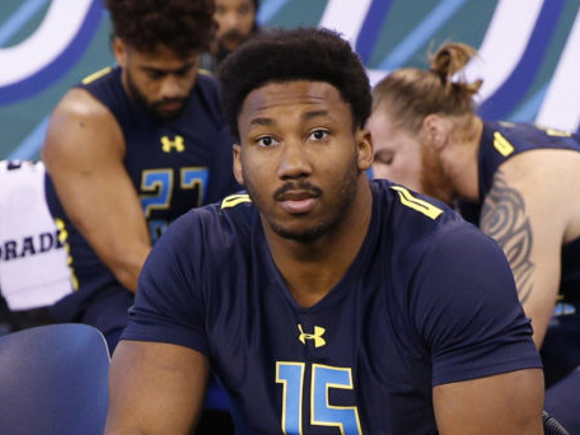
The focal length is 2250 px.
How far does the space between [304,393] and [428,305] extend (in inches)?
14.3

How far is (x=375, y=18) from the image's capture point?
333 inches

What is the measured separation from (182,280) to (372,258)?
0.38 meters

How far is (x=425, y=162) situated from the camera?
21.0 feet

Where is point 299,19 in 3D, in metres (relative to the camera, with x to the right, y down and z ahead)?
(0.04, -0.76, 8.60)

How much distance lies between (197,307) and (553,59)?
13.1 feet

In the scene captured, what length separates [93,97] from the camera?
7404mm

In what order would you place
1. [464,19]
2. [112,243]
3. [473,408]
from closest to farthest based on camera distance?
[473,408] < [112,243] < [464,19]

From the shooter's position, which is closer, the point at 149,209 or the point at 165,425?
the point at 165,425

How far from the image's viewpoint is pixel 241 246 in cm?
458

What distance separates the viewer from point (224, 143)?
7505 mm

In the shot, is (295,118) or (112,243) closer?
(295,118)

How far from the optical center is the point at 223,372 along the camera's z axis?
4.52 m

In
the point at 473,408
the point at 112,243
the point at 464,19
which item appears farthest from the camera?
the point at 464,19

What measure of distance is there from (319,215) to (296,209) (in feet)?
0.21

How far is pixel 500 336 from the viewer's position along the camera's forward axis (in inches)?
159

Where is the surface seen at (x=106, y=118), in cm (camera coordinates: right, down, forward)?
(-60, -32, 732)

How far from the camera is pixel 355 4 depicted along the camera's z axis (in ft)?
27.9

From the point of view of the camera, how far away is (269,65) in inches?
170

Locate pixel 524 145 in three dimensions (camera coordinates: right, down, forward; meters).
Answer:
(0.63, -0.19, 6.06)

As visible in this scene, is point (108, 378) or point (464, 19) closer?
point (108, 378)

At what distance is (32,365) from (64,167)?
286 cm

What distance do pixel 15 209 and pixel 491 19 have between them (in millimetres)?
1900
